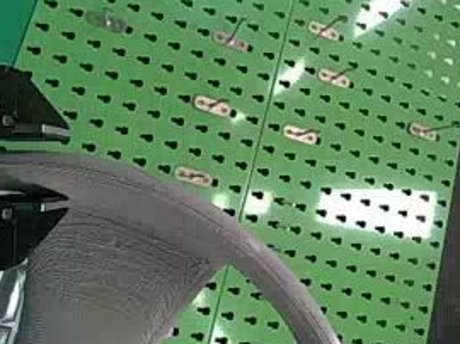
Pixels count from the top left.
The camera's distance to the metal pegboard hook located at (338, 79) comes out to 81.1cm.
